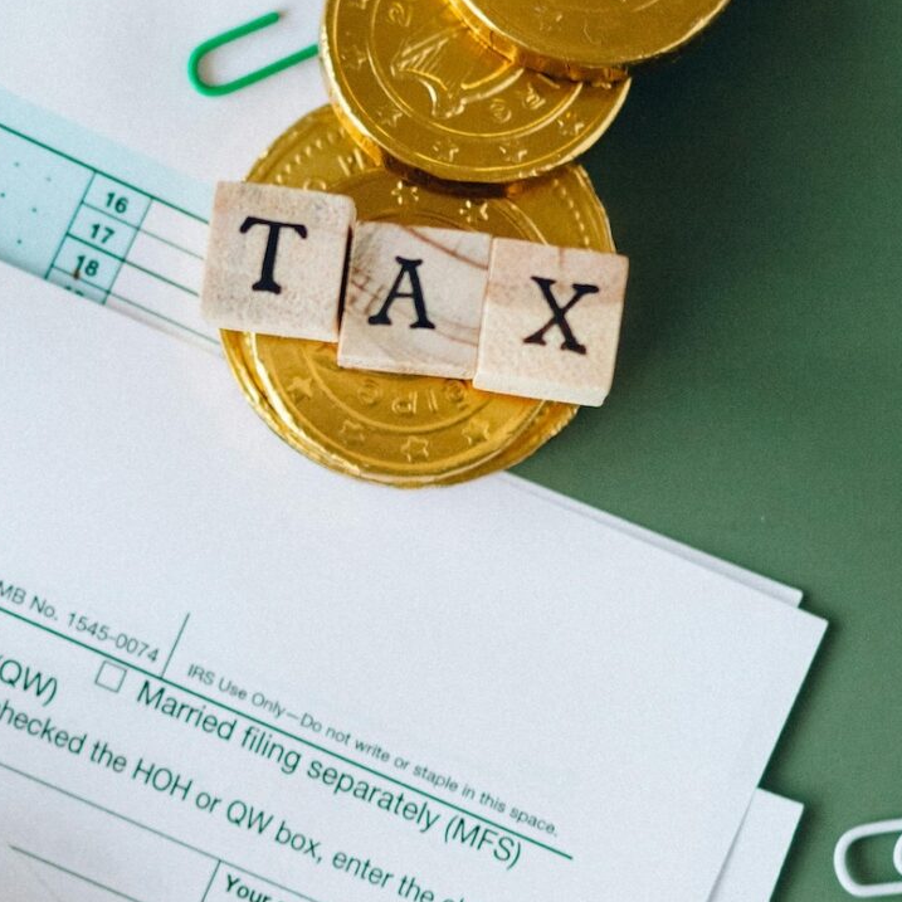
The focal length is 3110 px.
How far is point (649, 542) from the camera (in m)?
0.372
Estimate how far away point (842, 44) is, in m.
0.374
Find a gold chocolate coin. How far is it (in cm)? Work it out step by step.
Position in the image: (405, 401)
Edge pixels: (383, 482), (424, 176)
Span in the image = sqrt((424 - 383)^2 + (482 - 176)^2) = 309 px
Actual span ≈ 3.6 cm
Depth = focal length * actual span / span in the image = 3110 * 3.6 / 309 = 36.2 cm
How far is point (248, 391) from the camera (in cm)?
36.9
